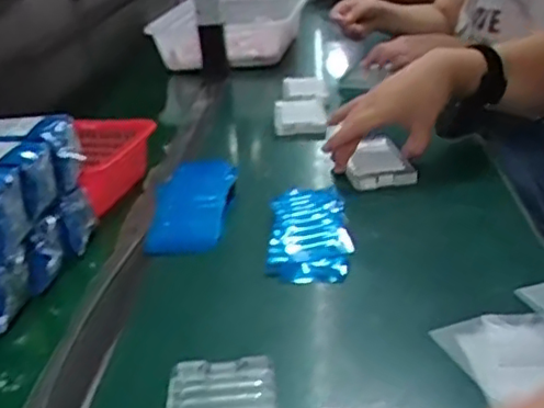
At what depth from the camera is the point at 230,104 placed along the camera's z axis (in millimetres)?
1163

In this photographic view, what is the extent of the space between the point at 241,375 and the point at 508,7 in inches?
34.05

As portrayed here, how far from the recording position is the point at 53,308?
0.597m

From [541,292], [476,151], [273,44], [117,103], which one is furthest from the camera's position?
[117,103]

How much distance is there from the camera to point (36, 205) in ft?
1.883

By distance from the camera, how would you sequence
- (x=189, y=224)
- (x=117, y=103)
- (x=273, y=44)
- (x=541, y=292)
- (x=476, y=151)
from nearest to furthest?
(x=541, y=292)
(x=189, y=224)
(x=476, y=151)
(x=273, y=44)
(x=117, y=103)

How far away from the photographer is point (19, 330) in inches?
22.43

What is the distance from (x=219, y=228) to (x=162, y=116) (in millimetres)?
646

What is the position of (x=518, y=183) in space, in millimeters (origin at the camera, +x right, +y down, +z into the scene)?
(351, -29, 985)

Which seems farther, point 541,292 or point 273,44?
point 273,44

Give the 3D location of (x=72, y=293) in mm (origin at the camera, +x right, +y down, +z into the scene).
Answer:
(-175, 79, 606)

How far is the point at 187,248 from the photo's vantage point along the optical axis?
62.5 cm

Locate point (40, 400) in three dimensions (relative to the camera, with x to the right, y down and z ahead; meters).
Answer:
(-0.154, 0.131, 0.458)

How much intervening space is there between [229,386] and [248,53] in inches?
32.58

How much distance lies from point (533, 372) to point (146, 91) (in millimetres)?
970

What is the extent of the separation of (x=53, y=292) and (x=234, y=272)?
0.543 ft

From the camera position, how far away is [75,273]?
0.639 meters

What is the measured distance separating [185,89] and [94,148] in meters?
0.417

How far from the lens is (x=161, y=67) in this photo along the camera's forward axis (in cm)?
121.4

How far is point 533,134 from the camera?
963 millimetres

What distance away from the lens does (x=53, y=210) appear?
0.608 metres

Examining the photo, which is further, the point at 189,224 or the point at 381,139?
the point at 381,139

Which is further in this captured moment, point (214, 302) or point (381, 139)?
point (381, 139)
